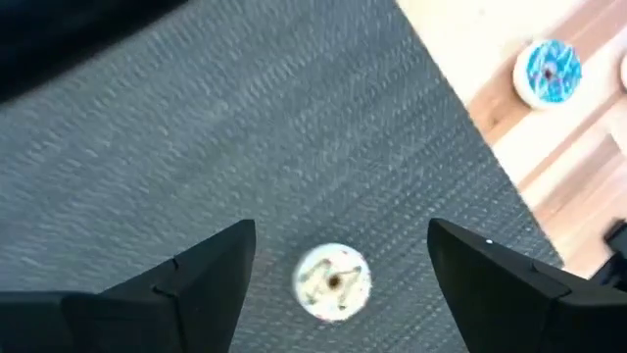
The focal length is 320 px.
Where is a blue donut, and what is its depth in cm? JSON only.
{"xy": [554, 65], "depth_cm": 22.7}
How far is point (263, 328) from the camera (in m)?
0.212
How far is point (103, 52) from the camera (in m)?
0.188
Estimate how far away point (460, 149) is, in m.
0.233
